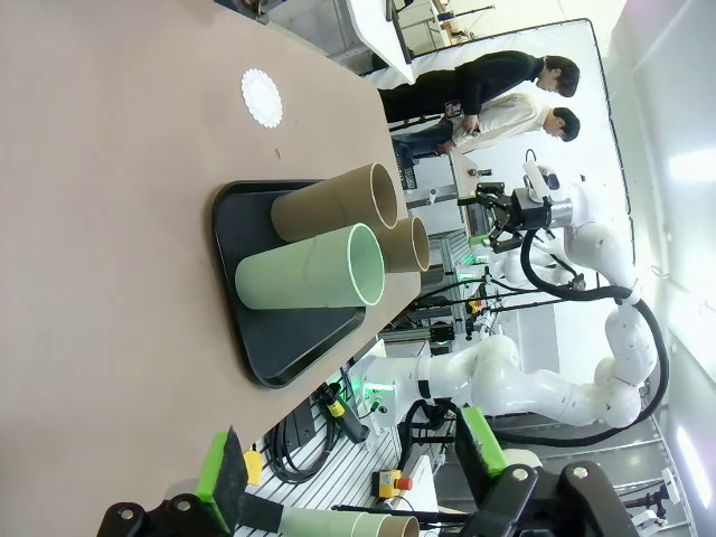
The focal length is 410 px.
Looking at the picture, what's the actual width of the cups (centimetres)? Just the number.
7.3

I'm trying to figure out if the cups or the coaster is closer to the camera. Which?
cups

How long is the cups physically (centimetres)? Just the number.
17.1

